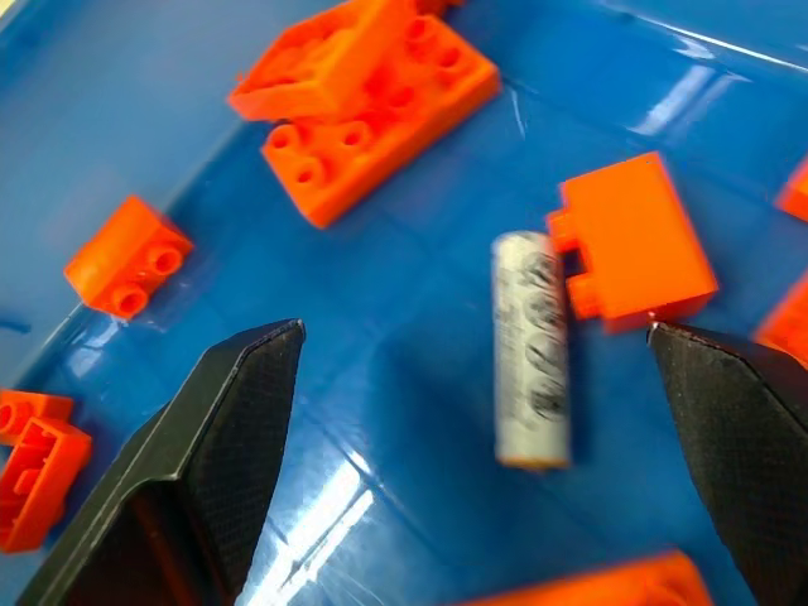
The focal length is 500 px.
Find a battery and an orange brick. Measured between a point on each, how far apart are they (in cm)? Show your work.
Battery: at (532, 407), depth ≈ 9.7 cm
Orange brick: at (624, 217), depth ≈ 10.3 cm
Gap in the image plane ≈ 4.3 cm
Depth gap = 10.3 − 9.7 = 0.6 cm
Straight-line distance = √(gap in the image plane² + depth gap²) = √(4.3² + 0.6²) = 4.3 cm
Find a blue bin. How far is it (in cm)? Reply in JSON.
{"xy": [397, 510], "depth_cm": 11.0}
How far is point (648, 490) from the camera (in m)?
0.094
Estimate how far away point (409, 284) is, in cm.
12.7
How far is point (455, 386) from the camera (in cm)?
11.5
